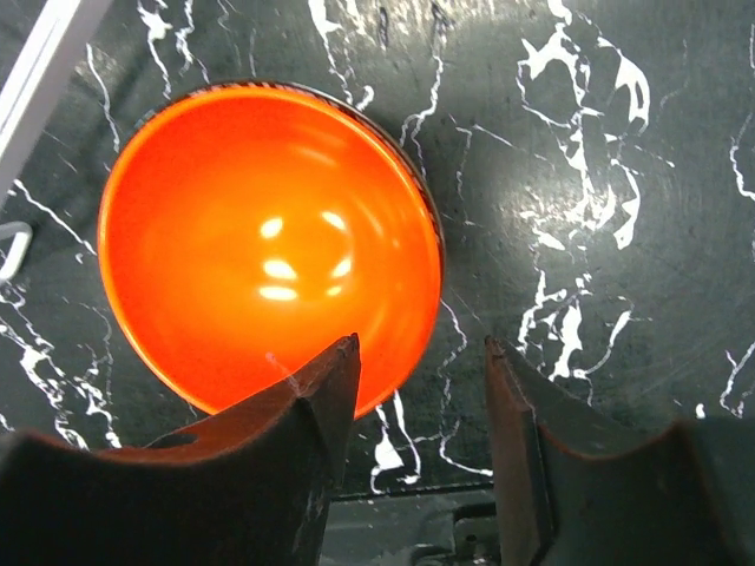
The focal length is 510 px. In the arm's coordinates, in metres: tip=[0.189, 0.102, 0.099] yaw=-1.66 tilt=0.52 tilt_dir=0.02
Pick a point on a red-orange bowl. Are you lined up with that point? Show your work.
Red-orange bowl: at (269, 236)
Spot straight below the gripper: (424, 320)
Offset right in the picture ≈ -0.060 m
Offset up in the picture ≈ 0.020 m
Picture right, in the arm's axes = (cos(yaw), sin(yaw)) = (cos(-1.66), sin(-1.66)) = (-0.089, -0.996)
Picture up, in the arm's axes = (-sin(yaw), cos(yaw)) = (0.996, -0.089)
Move = offset right × picture right + offset up × picture up = -0.060 × (-0.089, -0.996) + 0.020 × (0.996, -0.089) = (0.025, 0.058) m
Target = tip + move = (0.189, 0.102) + (0.025, 0.058) = (0.214, 0.160) m
Length of the move = √(0.025² + 0.058²) = 0.063 m
Lined up (within 0.02 m)? 0.063 ≥ 0.02, so no
